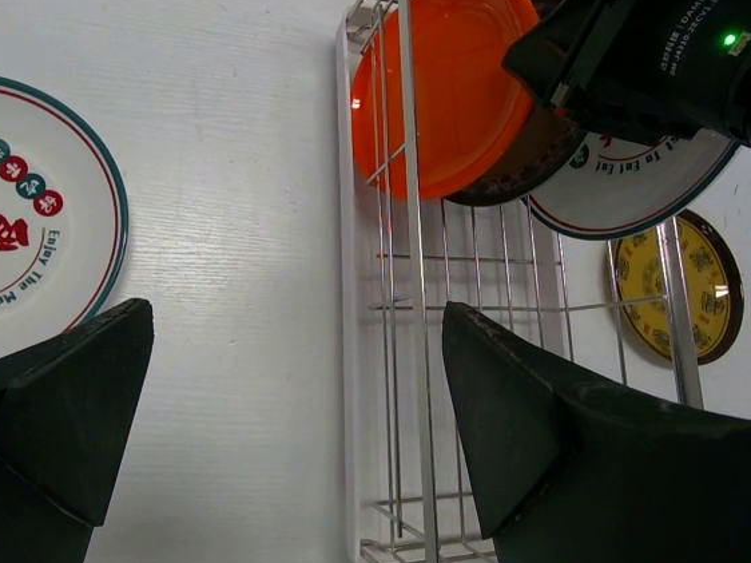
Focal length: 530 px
Prompt: To slip past the white green-rimmed plate at (12, 201) without contact, should the gripper travel along the right or left part of the frame?
Response: right

Prompt: Would the part of the white green-rimmed plate at (12, 201) be in the half of this photo touching the neighbouring image if the neighbour went on the left?
Response: yes

